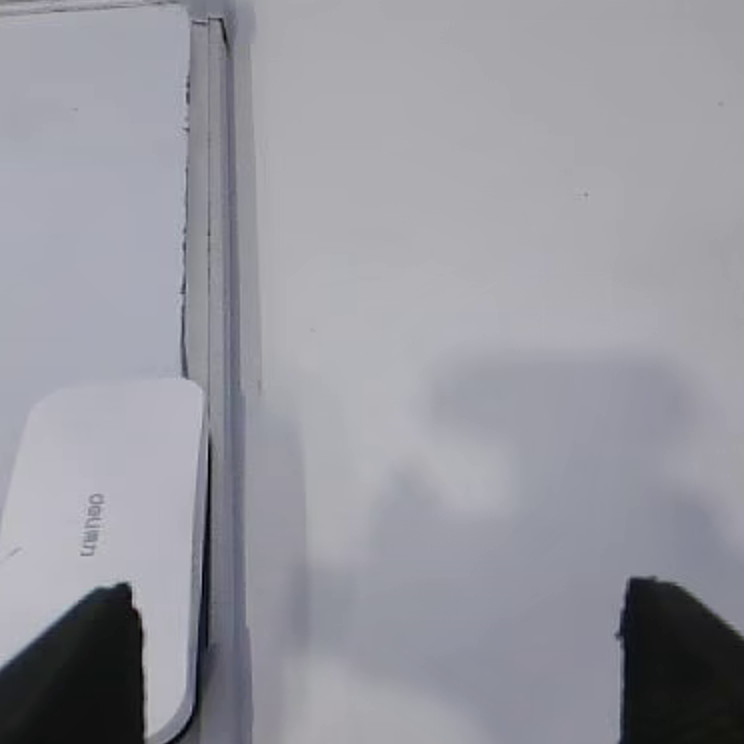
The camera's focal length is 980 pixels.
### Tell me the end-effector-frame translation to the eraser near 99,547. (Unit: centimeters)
left 8.0 cm, down 7.6 cm, forward 15.5 cm

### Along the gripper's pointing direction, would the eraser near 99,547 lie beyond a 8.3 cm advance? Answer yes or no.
yes

